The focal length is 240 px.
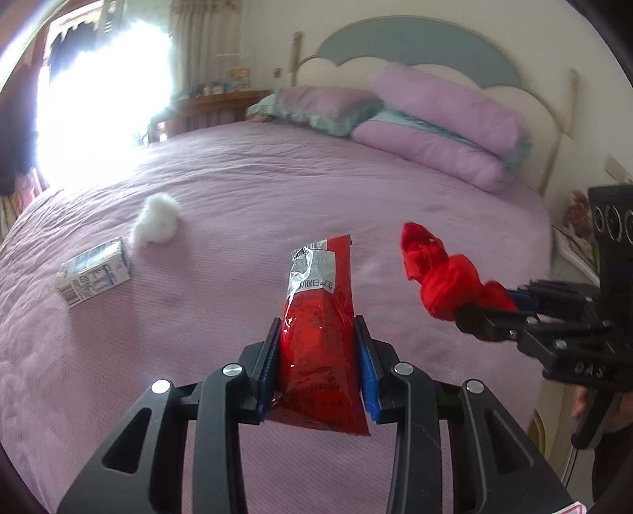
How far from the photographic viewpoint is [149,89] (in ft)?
4.492

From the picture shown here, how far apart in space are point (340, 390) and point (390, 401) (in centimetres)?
2.3

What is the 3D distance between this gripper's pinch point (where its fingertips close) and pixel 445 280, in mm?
84

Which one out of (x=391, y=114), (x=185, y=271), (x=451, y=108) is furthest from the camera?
(x=391, y=114)

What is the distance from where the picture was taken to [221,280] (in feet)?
0.857

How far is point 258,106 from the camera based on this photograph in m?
1.192

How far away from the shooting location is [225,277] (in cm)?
26.7

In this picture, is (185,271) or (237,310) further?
(185,271)

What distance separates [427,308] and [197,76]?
2.552 metres

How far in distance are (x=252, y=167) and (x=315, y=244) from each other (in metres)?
0.542

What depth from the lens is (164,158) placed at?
69.5 centimetres

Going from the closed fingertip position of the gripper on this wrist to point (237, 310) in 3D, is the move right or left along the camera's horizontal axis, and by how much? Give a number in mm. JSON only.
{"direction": "left", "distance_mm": 80}

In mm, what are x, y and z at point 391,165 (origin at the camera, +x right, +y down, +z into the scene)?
(229, -313, 687)

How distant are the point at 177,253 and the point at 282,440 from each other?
0.266 metres

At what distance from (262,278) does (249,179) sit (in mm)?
335

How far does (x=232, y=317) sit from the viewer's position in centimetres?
22.6

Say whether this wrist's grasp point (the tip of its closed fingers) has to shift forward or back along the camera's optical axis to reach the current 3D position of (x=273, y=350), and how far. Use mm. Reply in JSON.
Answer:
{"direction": "back", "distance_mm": 40}

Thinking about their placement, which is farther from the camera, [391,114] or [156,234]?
[391,114]

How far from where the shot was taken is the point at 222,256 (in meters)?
0.296

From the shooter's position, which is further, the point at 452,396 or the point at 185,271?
the point at 185,271

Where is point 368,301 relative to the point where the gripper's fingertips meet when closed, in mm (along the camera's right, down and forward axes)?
(56, 5, 130)

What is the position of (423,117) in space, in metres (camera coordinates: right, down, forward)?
(0.353, -0.491, 0.641)

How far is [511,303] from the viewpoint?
4.56 inches

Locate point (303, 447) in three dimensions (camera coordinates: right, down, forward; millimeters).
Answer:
(-10, 133, 139)

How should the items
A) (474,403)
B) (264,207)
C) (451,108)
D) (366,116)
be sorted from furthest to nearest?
(366,116) → (451,108) → (264,207) → (474,403)

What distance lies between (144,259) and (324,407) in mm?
319

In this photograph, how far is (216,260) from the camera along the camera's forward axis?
0.287m
